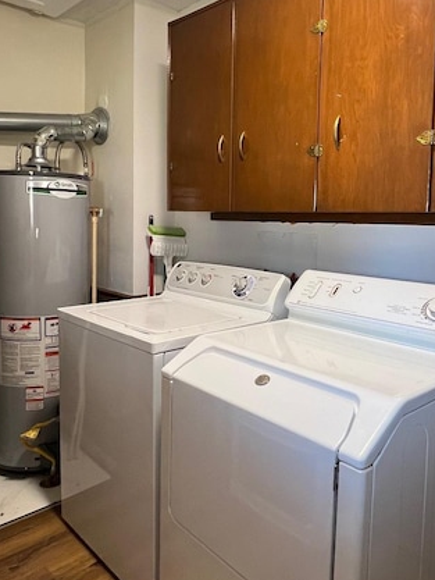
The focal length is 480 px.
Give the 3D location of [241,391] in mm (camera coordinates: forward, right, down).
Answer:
(1260, 62, 255)

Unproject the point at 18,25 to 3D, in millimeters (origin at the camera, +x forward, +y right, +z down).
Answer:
(2681, -1135, -1520)

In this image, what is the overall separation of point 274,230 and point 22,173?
1263 millimetres

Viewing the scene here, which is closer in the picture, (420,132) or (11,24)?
(420,132)

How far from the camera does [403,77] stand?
1.36 m

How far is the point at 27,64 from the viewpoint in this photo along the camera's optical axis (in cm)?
274

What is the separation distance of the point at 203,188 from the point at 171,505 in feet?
4.09

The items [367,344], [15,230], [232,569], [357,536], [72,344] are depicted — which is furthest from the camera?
[15,230]

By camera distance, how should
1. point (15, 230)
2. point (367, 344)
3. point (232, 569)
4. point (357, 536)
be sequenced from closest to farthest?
point (357, 536)
point (232, 569)
point (367, 344)
point (15, 230)

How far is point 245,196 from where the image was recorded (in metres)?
1.90

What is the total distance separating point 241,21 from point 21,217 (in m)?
1.38

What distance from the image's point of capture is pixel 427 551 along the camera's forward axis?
1.18 m

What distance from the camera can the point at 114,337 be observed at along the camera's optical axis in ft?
5.53

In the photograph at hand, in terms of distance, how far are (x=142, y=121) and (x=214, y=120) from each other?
781mm

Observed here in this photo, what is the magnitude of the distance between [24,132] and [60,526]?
2031 millimetres

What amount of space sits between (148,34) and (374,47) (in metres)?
1.62

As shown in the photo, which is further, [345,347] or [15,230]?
[15,230]

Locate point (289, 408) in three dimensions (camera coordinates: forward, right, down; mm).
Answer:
(1141, 170, 270)

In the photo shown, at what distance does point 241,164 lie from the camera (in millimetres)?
1905

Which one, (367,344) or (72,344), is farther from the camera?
(72,344)

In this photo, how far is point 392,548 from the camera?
1064 millimetres

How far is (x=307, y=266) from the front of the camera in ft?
6.79

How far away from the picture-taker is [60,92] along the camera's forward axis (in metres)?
2.90
